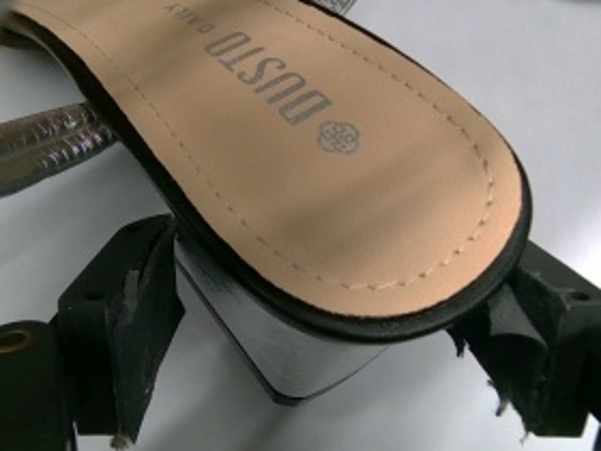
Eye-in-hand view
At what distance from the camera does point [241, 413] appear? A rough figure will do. 13 cm
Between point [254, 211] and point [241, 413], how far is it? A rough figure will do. 7 cm
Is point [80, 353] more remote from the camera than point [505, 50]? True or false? false
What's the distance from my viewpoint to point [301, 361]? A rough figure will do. 9 cm
